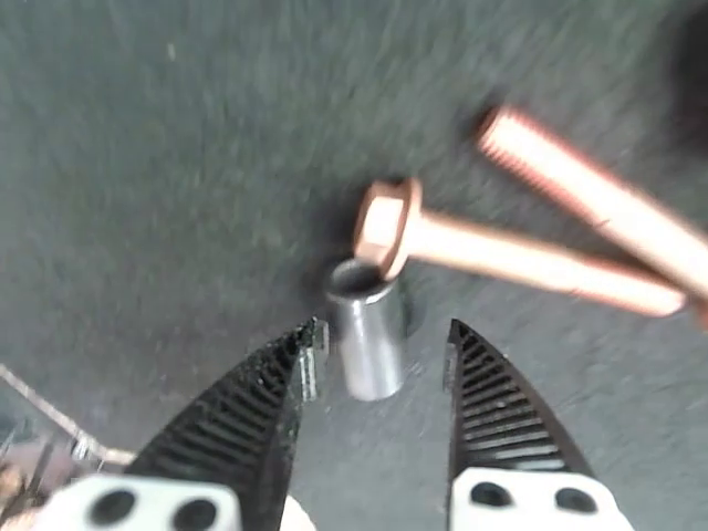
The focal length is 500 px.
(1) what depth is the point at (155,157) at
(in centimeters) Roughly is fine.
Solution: roughly 11 cm
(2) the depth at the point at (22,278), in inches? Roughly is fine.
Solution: roughly 6 in
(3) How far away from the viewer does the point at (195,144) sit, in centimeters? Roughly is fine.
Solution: roughly 11 cm
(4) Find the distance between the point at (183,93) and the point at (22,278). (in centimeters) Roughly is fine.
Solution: roughly 8 cm
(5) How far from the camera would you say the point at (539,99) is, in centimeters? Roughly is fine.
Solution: roughly 10 cm
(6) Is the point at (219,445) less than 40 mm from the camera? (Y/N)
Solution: N
